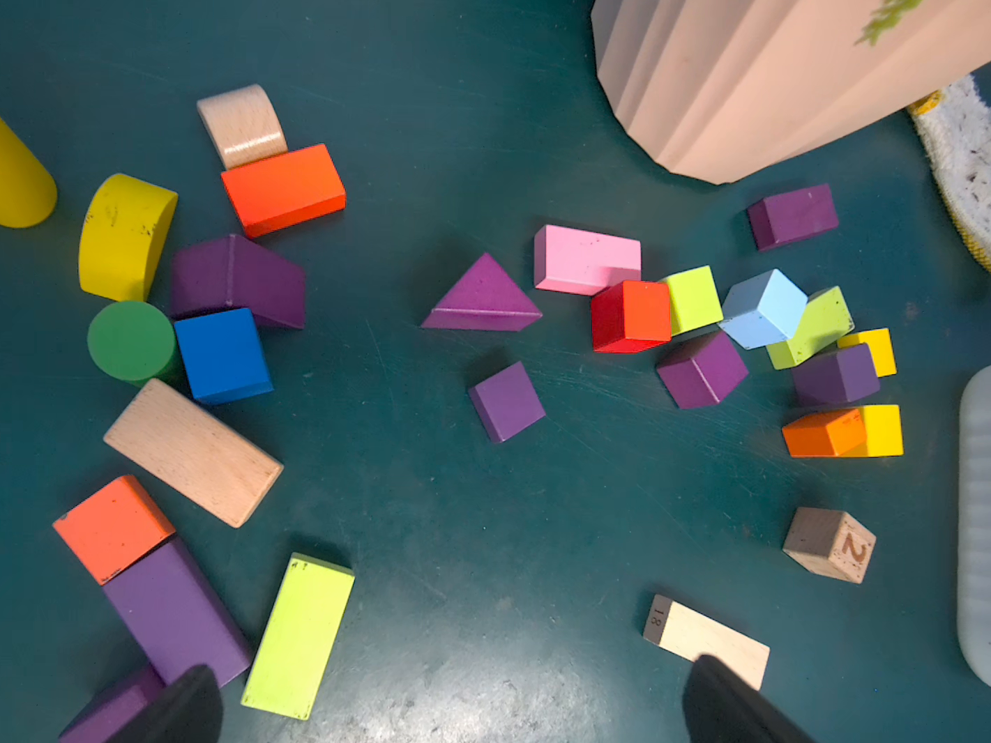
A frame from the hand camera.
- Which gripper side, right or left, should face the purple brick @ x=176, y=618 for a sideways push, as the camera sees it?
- left
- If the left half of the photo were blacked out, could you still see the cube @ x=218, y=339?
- no
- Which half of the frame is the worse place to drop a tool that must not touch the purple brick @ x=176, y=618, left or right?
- left
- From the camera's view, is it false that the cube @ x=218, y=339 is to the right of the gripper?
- yes
